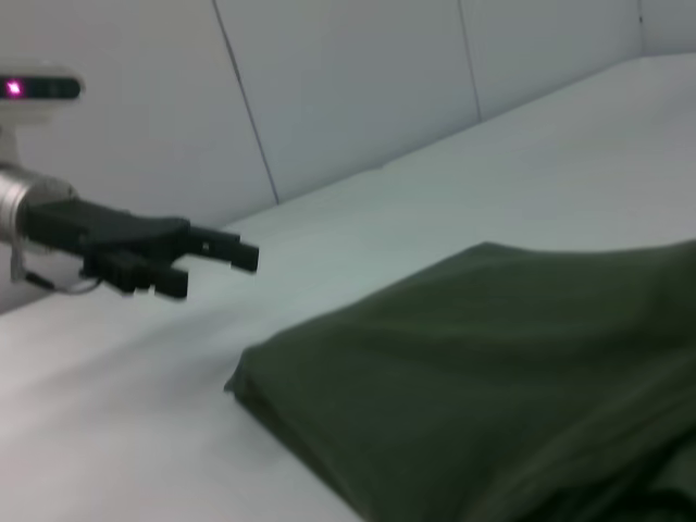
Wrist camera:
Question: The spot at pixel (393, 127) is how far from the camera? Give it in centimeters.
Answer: 103.4

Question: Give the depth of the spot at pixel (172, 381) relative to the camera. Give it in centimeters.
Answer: 50.9

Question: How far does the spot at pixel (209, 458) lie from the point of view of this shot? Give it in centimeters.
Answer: 39.5

